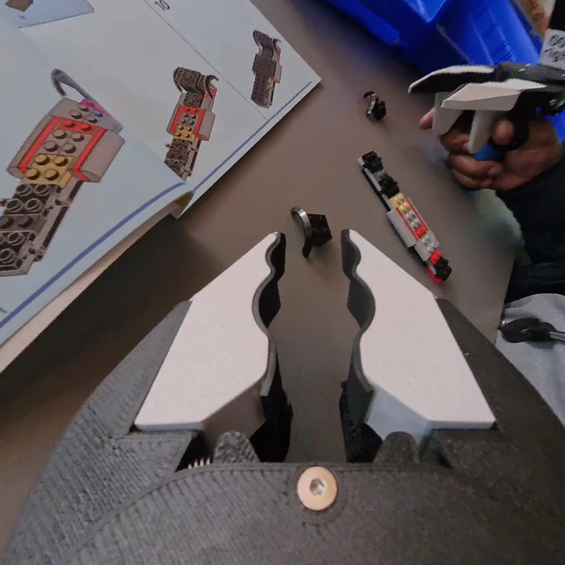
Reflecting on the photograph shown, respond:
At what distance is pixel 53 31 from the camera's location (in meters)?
0.15

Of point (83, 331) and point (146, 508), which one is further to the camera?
point (83, 331)

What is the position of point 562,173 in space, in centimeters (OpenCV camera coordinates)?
(30.3, -11.8, 31.2)

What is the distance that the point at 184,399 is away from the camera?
2.81 inches

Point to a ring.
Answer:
[312, 228]

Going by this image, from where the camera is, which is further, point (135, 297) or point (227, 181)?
point (227, 181)

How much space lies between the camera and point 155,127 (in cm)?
16.4

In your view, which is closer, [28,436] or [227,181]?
[28,436]

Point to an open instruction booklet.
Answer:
[97,93]

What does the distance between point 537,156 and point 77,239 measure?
38.8cm

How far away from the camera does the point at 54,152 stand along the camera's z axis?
0.10 m

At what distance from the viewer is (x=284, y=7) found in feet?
0.91

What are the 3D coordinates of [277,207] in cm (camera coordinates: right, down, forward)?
(-0.1, -4.5, 19.2)

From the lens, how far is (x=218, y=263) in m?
0.16

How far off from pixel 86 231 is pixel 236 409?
7.3 centimetres

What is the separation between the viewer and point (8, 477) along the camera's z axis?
0.337 ft

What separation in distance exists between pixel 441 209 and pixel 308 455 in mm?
266

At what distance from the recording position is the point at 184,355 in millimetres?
81

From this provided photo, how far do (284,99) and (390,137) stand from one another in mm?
129
